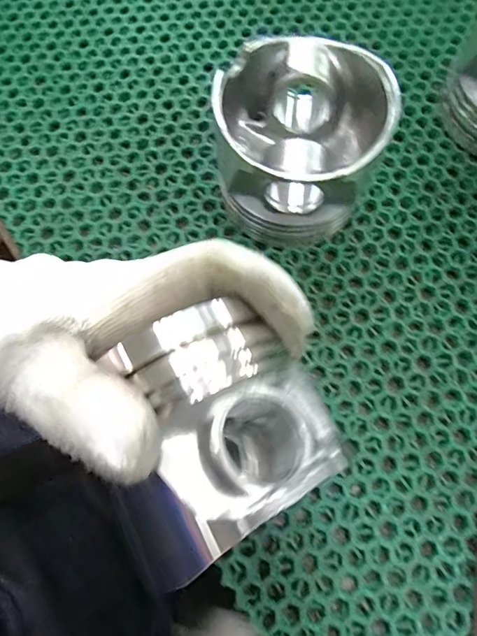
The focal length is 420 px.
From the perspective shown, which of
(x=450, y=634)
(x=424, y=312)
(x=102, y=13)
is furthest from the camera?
(x=102, y=13)

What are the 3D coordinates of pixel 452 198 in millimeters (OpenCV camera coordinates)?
(138, -77, 269)

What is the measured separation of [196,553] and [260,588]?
10.6 centimetres

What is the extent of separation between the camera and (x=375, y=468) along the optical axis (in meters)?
0.220

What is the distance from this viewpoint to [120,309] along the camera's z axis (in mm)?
149

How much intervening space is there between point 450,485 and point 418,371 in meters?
0.061

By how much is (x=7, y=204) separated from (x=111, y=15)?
0.554ft

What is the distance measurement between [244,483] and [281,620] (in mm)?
120

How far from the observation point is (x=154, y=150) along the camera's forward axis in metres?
0.279

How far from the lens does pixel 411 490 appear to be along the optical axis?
0.708ft

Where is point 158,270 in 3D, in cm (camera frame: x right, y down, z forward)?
(-2.9, -1.7, 15.2)

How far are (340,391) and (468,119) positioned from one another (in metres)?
0.210

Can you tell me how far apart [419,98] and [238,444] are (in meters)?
0.283

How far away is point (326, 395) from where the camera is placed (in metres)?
0.232

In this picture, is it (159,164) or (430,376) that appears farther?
(159,164)

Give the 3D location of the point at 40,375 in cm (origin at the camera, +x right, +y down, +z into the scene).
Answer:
(-6.0, 1.8, 12.7)

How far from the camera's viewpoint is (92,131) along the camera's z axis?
0.930 feet

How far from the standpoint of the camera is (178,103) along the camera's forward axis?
11.44 inches

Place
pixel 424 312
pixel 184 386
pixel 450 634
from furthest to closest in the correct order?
pixel 424 312 → pixel 450 634 → pixel 184 386

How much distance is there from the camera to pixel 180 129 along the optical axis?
28.3 centimetres

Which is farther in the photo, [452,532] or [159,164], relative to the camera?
[159,164]

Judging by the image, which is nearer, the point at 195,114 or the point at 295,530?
the point at 295,530

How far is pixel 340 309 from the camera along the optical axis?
0.246m
